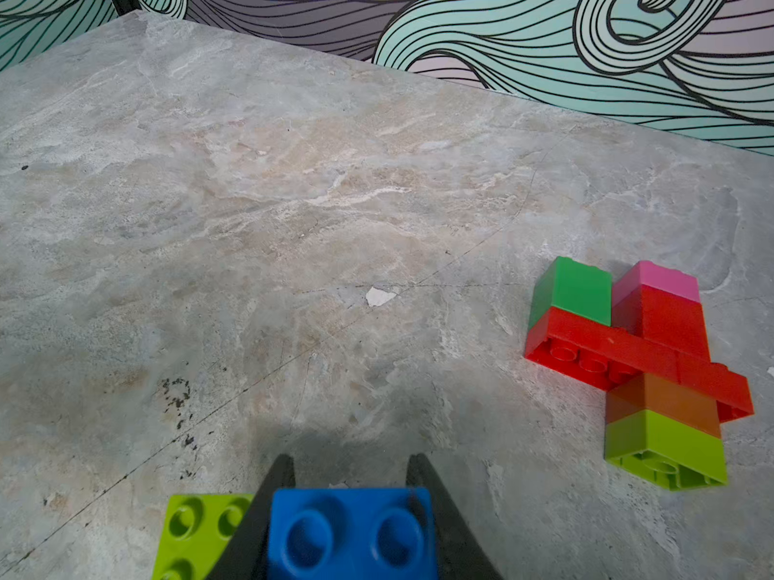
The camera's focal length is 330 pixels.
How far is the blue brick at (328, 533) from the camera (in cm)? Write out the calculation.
Physical size: about 3.3 cm
Edges: (269, 533), (434, 533)
Apparent size = 434 - 269 = 165 px
Distance from the camera = focal length * physical size / apparent size = 330 * 3.3 / 165 = 6.6 cm
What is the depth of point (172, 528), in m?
0.095
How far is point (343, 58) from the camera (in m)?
0.441
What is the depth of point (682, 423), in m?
0.160
